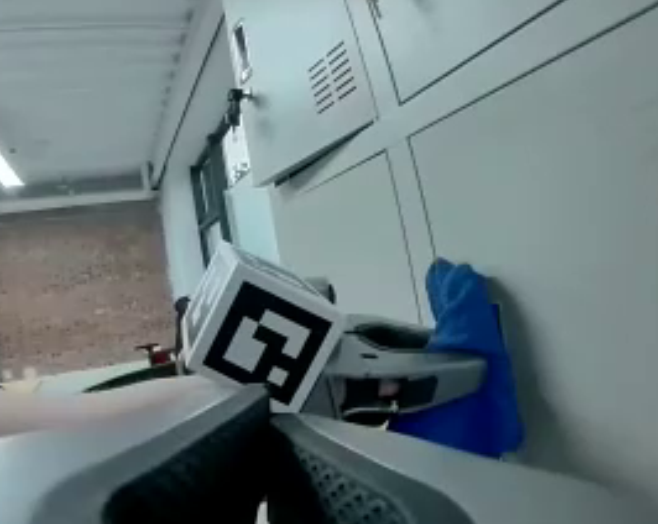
Depth estimate for the spot at pixel [137, 97], please. I need it in m.
Answer: 2.7
Please determine how far apart the spot at pixel [97, 231] and the spot at pixel [211, 152] are. I need it in m.
Answer: 1.9
Could you estimate how far the spot at pixel [463, 112] is from the camera in m?
Answer: 0.3
The spot at pixel [211, 152] — depth in m?
Answer: 3.4
Which is nearer to us in this shot, the spot at pixel [97, 231] or the spot at pixel [300, 181]?
Answer: spot at pixel [300, 181]
Quick one: depth of the spot at pixel [238, 166] in m?
Answer: 3.1
Give an estimate of the distance between the spot at pixel [463, 112] and the spot at pixel [238, 166]. I need it in m.
Answer: 3.1
